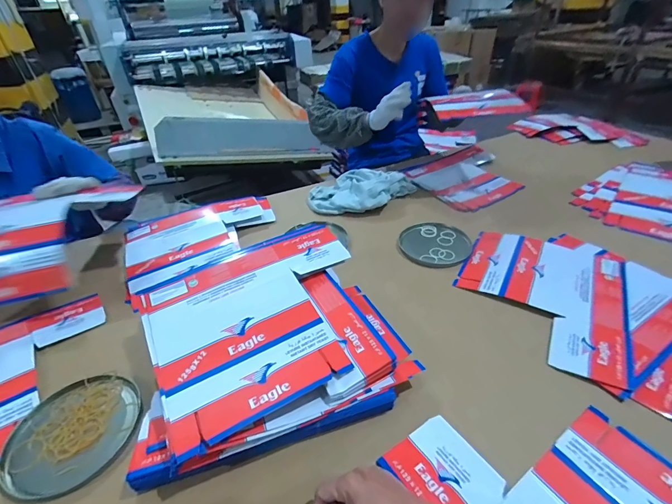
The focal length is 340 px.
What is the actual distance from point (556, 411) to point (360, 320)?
0.433 meters

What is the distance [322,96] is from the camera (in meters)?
1.097

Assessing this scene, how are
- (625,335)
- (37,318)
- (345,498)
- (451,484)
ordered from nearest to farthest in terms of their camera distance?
(345,498), (451,484), (625,335), (37,318)

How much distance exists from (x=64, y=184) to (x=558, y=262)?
3.484 ft

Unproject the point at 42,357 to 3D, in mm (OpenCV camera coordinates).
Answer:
(-506, 182, 577)

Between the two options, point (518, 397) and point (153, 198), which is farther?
point (153, 198)

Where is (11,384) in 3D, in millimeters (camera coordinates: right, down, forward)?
(-521, 214, 539)

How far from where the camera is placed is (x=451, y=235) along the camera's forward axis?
2.674 ft

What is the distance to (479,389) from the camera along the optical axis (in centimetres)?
71.2

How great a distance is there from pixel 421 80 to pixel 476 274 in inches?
32.69

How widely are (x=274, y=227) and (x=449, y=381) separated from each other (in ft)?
1.878

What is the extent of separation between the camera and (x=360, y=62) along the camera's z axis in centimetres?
114.1

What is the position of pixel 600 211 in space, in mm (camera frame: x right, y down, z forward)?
(676, -103, 858)

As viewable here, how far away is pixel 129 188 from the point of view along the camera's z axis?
0.752 meters

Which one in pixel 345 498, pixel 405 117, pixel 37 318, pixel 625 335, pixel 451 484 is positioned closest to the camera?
pixel 345 498

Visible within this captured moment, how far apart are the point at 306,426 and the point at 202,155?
1.764 metres

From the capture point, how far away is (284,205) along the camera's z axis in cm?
97.1

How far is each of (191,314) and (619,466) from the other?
0.606 meters

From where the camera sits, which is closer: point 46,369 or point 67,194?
point 46,369

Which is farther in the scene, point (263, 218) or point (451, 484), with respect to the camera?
point (263, 218)

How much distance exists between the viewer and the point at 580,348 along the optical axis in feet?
1.770

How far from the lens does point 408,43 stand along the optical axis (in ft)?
3.804

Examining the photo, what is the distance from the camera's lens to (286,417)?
43.5 centimetres
